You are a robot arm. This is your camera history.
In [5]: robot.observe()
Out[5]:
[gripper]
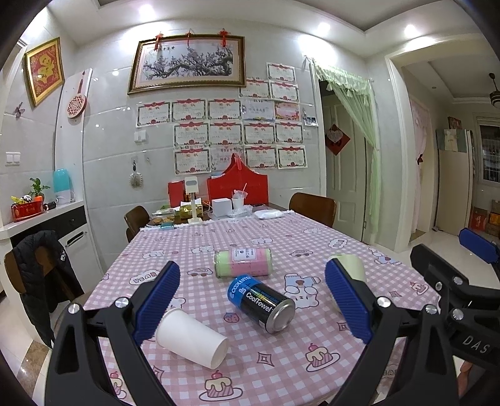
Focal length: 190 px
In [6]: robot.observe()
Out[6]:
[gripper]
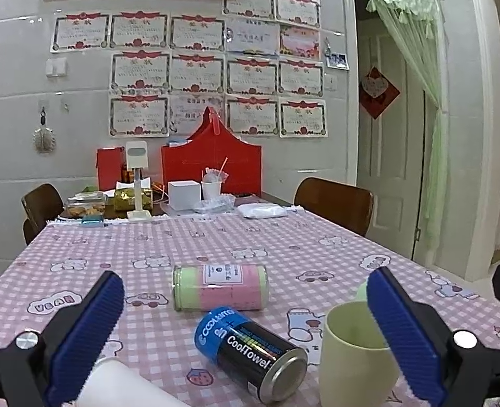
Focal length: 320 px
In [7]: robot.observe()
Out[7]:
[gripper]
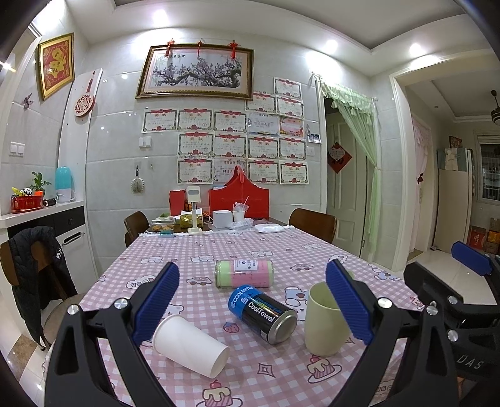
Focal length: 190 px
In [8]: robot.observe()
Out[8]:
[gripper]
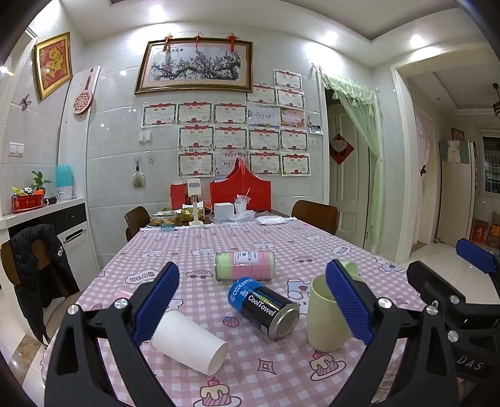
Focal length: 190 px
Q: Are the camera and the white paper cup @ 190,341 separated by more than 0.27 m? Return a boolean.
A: False
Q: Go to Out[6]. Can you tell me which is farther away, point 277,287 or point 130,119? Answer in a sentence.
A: Of point 277,287 and point 130,119, the one sitting further away is point 130,119.
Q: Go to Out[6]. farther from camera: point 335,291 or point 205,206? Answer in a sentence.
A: Of point 335,291 and point 205,206, the more remote from the camera is point 205,206.
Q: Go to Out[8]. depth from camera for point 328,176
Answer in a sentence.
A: Measured from the camera, point 328,176 is 1.724 m away.
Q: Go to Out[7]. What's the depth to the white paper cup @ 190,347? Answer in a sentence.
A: The white paper cup @ 190,347 sits 0.185 m from the camera.
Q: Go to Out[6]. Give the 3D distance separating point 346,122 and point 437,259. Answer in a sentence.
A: The actual distance between point 346,122 and point 437,259 is close to 1.434 m.
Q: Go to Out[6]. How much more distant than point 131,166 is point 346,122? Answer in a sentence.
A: The depth gap between point 131,166 and the farther point 346,122 is 0.827 m.
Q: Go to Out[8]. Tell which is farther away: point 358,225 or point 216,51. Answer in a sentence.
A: Of point 358,225 and point 216,51, the more distant from the viewpoint is point 358,225.
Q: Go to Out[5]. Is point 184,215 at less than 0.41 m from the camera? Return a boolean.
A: False
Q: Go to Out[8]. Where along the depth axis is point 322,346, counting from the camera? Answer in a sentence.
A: The z-distance from the camera to point 322,346 is 0.205 m.
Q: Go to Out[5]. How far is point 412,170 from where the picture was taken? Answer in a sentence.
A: Along the camera's viewing axis, point 412,170 is 1.654 m out.
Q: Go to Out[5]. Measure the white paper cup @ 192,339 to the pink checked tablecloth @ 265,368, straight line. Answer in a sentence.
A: The actual distance between the white paper cup @ 192,339 and the pink checked tablecloth @ 265,368 is close to 0.109 m.
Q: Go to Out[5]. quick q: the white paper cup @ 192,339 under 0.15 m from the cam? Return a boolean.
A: False
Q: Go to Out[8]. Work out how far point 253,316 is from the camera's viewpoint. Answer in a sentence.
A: Point 253,316 is at a depth of 0.258 m.
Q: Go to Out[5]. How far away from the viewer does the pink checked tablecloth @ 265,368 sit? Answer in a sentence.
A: The camera sees the pink checked tablecloth @ 265,368 at a depth of 0.197 m.
